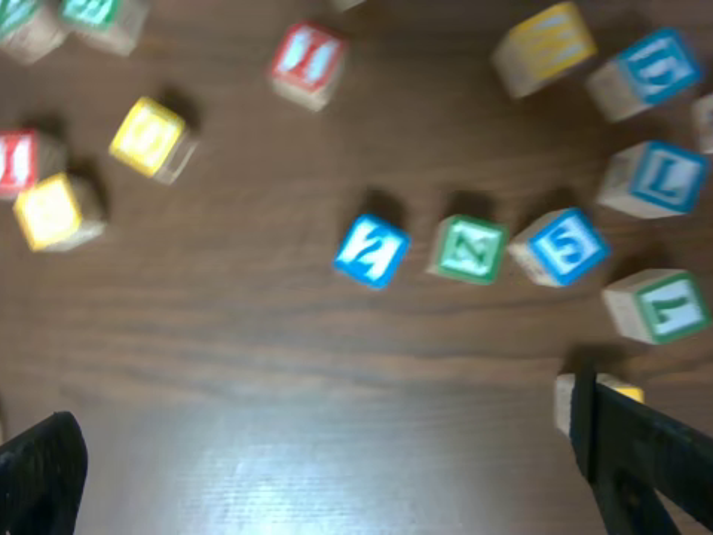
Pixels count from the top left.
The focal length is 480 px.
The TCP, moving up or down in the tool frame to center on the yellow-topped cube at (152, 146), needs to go 2.2 centimetres up.
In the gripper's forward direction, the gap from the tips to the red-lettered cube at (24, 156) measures 19.1 centimetres.
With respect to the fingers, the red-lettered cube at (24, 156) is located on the left.
